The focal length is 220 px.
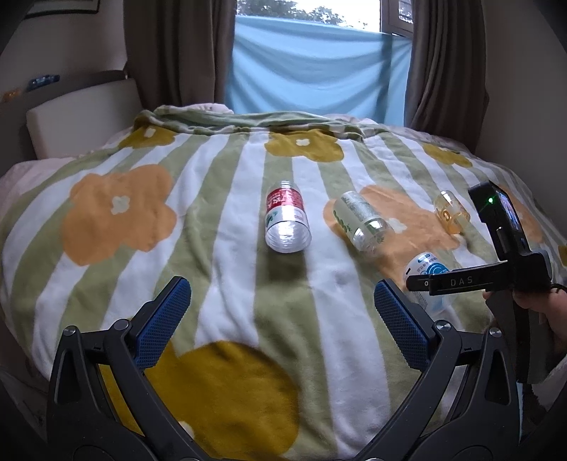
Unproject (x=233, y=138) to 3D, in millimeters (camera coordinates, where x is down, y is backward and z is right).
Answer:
(-250, -649, -163)

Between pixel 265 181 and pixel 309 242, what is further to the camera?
pixel 265 181

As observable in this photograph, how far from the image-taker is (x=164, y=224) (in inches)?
13.68

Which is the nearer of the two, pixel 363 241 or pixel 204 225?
pixel 363 241

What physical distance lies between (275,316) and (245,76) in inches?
47.05

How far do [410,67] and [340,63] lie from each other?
1.375ft

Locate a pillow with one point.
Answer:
(82, 114)

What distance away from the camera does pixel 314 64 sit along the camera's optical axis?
0.976m

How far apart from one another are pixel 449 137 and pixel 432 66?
474 millimetres

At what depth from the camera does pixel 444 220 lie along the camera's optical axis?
0.363 meters

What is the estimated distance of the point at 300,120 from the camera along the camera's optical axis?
28.84 inches

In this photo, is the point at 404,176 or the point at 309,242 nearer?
the point at 309,242

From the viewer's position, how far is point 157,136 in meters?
0.603

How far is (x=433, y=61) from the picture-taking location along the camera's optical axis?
739 millimetres

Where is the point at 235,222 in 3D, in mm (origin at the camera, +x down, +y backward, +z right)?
(9, -365, -84)

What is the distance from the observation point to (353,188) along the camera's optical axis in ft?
1.573

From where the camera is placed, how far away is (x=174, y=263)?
281 mm

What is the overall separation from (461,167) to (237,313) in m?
0.807
